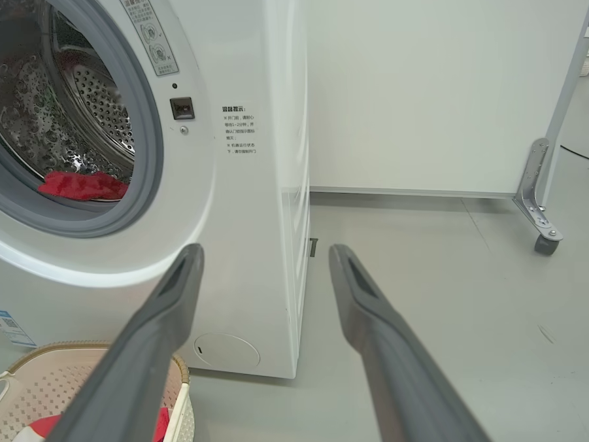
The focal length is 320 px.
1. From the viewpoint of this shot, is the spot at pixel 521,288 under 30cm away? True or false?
False.
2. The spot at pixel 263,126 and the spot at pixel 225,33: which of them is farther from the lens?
The spot at pixel 263,126.
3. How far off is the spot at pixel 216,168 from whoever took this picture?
Approx. 30.6cm.
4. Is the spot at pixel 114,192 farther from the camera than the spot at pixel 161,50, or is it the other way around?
The spot at pixel 114,192.
